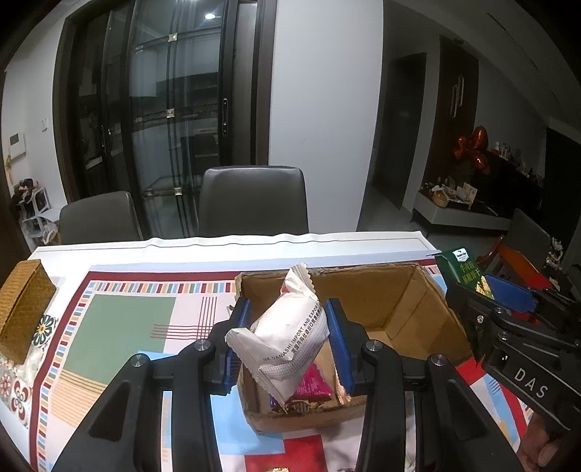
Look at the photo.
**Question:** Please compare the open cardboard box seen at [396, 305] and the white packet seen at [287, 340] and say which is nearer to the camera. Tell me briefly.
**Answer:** the white packet

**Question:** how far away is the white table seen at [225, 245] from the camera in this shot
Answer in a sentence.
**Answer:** It's about 53.5 cm away.

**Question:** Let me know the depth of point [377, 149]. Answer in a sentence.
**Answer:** I'd estimate 302.0 cm.

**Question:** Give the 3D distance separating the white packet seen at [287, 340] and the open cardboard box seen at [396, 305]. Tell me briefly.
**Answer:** roughly 27.4 cm

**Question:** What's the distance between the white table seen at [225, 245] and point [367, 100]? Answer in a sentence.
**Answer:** It's about 108.4 cm.

